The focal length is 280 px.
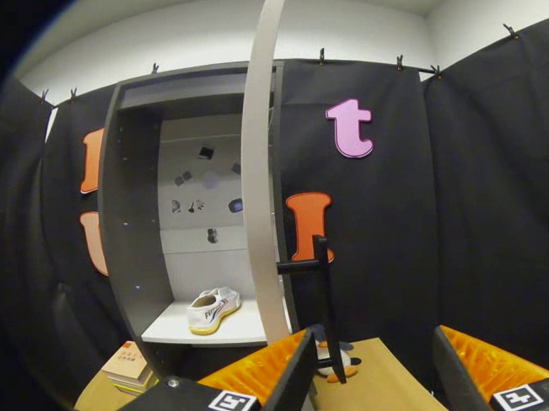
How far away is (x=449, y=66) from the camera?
814mm

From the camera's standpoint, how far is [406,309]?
87.2 centimetres

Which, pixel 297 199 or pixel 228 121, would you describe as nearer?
pixel 228 121

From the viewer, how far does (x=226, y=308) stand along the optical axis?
1.958ft

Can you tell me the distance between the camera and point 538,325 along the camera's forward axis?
0.434 meters

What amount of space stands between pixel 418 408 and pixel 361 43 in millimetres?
1751

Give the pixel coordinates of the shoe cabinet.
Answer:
[132,224]

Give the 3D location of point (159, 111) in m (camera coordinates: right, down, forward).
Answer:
(-0.311, -0.260, 0.620)

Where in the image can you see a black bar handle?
(324,272)

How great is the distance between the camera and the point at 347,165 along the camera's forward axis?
93.9 cm

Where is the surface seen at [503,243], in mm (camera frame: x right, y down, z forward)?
(670, 131, 607)

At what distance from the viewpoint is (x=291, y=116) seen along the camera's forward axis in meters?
0.966

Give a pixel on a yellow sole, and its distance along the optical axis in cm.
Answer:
(207, 331), 48.9 cm

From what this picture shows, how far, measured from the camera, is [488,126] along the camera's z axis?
658 mm

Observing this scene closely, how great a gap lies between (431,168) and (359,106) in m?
0.384

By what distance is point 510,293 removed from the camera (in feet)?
1.844

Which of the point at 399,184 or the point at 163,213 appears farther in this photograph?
the point at 399,184

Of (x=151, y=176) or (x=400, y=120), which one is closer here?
(x=151, y=176)

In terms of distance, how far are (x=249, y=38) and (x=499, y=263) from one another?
155.1cm

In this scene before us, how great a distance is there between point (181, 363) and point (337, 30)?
1.758 meters
